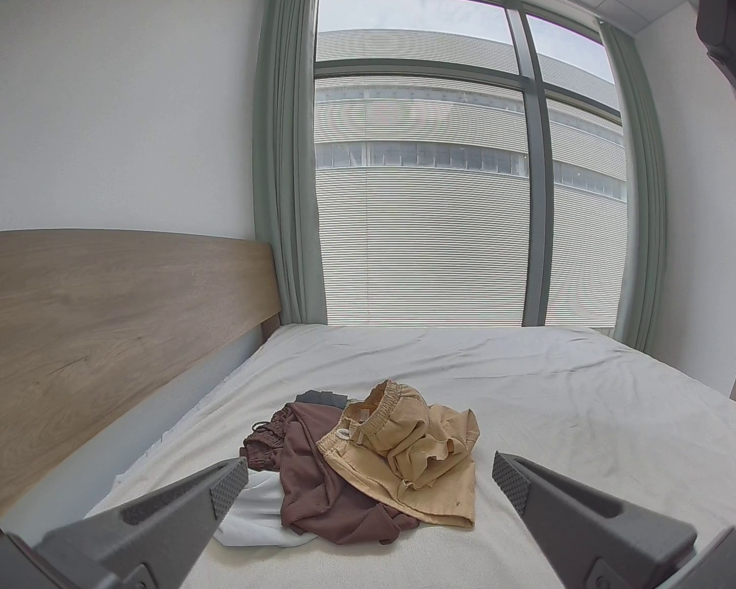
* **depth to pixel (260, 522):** 0.27 m
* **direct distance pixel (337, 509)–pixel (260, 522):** 0.12 m
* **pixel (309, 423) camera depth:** 0.46 m
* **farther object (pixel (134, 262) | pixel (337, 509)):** Pixel (134, 262)
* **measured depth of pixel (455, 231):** 1.58 m
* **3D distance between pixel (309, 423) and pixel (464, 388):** 0.50 m
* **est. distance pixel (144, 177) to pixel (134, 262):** 0.27 m
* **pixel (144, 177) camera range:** 0.56 m
